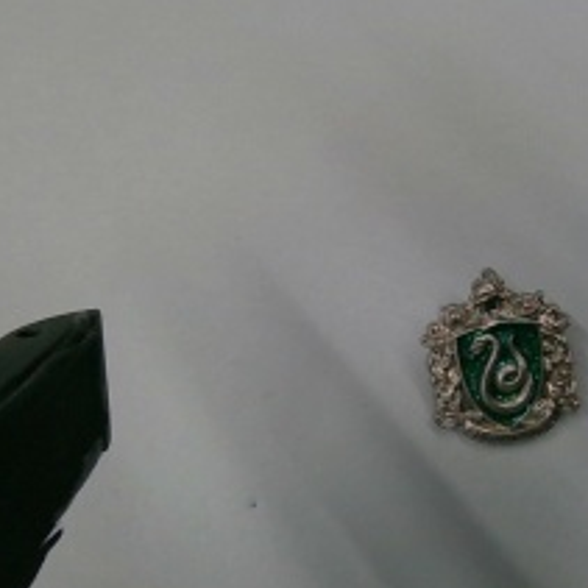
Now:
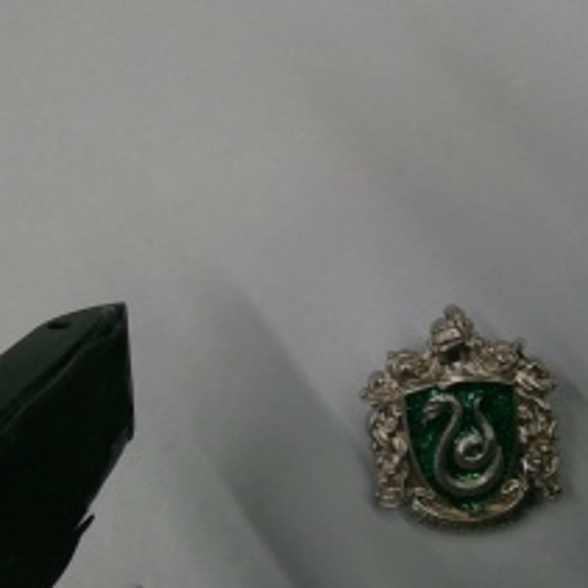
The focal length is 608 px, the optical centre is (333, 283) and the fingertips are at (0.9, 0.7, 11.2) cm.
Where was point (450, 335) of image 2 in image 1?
[486, 289]
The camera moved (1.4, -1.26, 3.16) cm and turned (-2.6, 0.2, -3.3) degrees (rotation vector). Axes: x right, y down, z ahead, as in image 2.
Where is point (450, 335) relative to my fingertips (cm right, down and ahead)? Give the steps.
In image 1: (486, 289)
Lens distortion: small
With the camera's turn undone = (486, 289) rotated by (2.6, -0.2, 3.3) degrees = (484, 270)
Shift in y = 270 - 335 = -65 px
Pixels from centre = 270 - 283 = -13 px
Depth = (focal length * move down - pixels from centre * move ahead) / shift = (608 * (-1.26) - (-13) * 3.16) / (-65) = (-766.08 - (-41.08)) / (-65) = -725 / (-65) = 11.2 cm
Right of the camera = (x - centre x) * depth / focal length = (450 - 333) * 11.2 / 608 = 2.2 cm
Down from the camera = (y - centre y) * depth / focal length = (335 - 283) * 11.2 / 608 = 1.0 cm
From the fingertips = (right, down, depth) - fingertips = (2.2, 1.0, 11.2) - (0.9, 0.7, 11.2) = (1.3, 0.3, 0.0) cm
Would the fingertips close on that exact spot? yes
